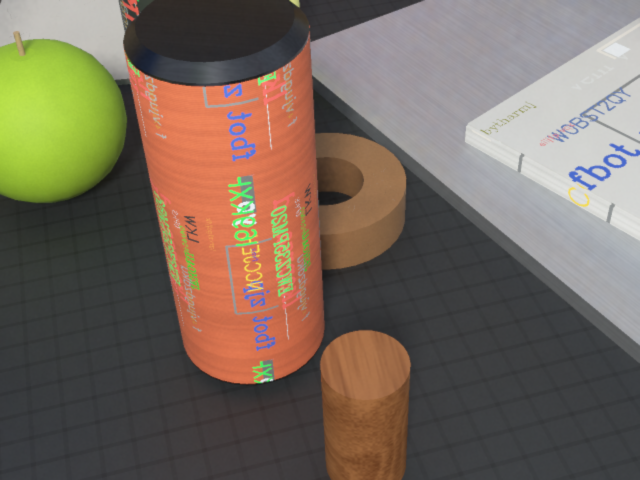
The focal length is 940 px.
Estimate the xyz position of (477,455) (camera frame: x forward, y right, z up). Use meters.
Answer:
(0.314, 0.052, -0.072)

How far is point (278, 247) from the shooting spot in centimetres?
29.5

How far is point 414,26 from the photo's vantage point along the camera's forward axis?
19.87 inches

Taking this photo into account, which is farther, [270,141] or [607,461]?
[607,461]

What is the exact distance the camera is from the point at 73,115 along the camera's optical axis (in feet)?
1.246

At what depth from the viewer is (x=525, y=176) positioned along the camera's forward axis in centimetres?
40.8

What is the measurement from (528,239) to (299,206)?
126mm

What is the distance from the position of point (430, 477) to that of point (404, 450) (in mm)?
16

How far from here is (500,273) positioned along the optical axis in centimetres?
37.6

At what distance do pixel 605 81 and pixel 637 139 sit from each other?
1.80 inches

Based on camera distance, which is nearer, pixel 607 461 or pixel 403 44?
pixel 607 461

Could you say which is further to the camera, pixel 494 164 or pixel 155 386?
pixel 494 164

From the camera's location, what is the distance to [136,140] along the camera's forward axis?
0.452 m

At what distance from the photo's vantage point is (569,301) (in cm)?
36.2

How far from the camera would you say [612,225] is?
0.383 m

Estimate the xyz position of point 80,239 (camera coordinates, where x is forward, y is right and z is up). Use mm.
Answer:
(401, -102, 0)

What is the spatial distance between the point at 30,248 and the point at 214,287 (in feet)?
0.428
